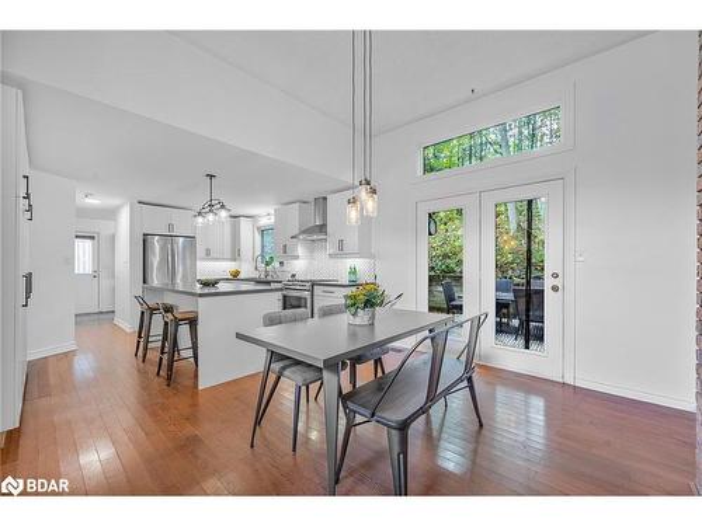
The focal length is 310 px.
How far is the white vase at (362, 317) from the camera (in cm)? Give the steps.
Opposite edges: (346, 316), (375, 315)
True size ≈ 20.0 cm
Apparent size = sqrt((375 - 346)^2 + (316 - 315)^2) = 29 px
Depth = focal length * true size / apparent size = 310 * 20.0 / 29 = 213.8 cm
